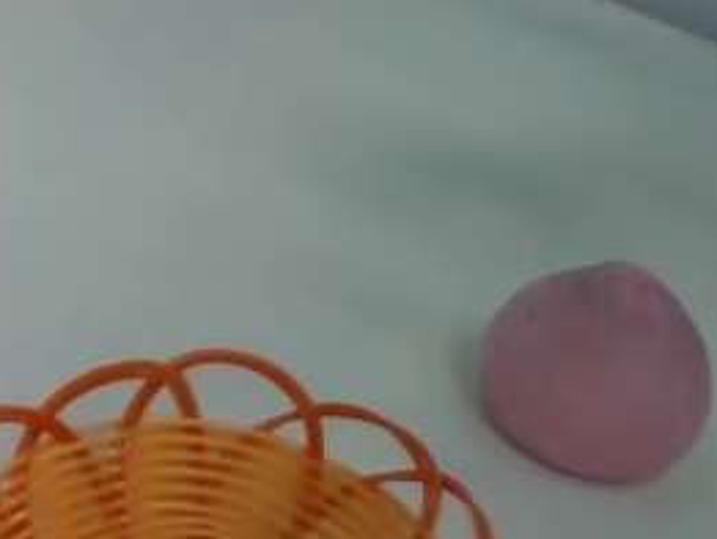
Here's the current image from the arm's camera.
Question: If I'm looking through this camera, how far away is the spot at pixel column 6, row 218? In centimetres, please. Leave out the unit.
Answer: 48.8

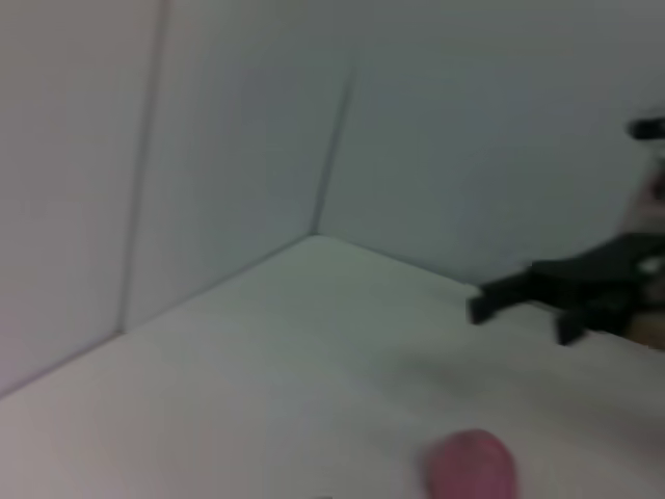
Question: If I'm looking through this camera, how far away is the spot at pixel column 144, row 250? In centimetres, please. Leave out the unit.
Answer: 54.4

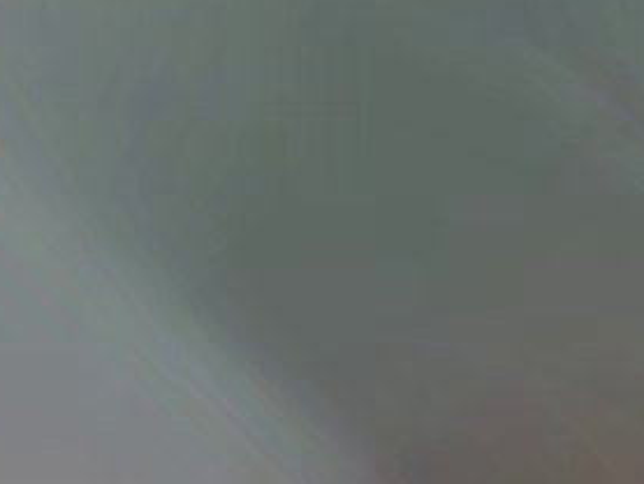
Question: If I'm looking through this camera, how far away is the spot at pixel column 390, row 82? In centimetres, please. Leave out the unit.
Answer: 29.3

